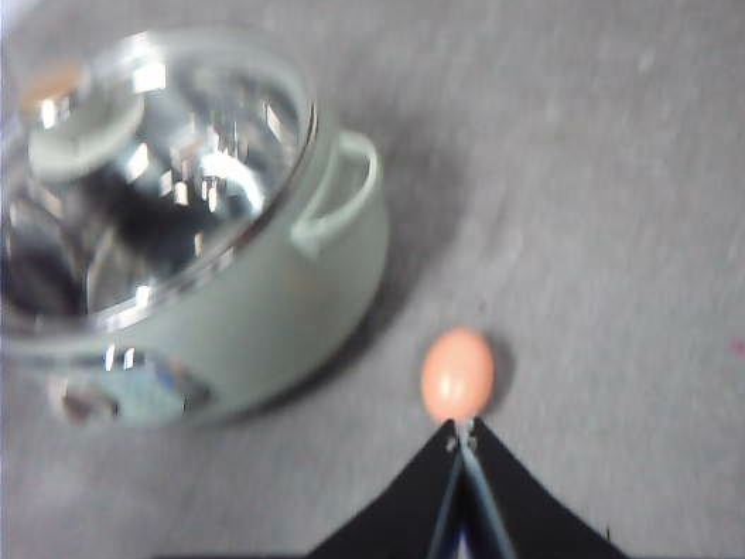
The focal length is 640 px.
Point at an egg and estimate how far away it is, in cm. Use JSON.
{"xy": [455, 372], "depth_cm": 36.6}
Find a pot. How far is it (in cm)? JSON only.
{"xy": [185, 229], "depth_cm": 49.3}
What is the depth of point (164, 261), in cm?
48.4
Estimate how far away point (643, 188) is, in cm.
44.4
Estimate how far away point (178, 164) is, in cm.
47.5
